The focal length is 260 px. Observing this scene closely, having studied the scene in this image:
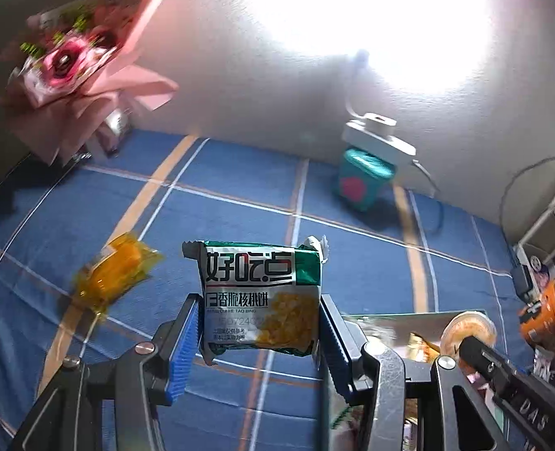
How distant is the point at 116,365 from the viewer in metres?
0.06

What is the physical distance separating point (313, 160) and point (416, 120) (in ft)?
0.73

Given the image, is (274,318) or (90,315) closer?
(274,318)

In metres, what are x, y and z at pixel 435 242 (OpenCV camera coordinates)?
(0.296, 0.028, 0.411)

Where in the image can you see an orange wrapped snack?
(114, 277)

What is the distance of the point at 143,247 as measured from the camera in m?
0.27

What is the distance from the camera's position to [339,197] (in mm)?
430

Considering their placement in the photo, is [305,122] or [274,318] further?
[305,122]

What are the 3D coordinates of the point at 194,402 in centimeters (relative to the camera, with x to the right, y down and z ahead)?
(-7.8, 17.4, 19.7)

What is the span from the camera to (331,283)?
0.32 meters

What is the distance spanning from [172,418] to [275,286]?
0.20 metres

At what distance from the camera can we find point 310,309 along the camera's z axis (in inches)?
4.21

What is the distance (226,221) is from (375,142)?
25.6cm

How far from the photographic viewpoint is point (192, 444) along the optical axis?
0.548 ft

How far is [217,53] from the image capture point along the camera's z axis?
1.167 ft

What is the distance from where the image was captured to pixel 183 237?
321mm

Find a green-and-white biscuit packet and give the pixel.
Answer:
(260,296)

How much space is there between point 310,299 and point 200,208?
285 mm

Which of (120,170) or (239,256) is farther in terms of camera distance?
(120,170)
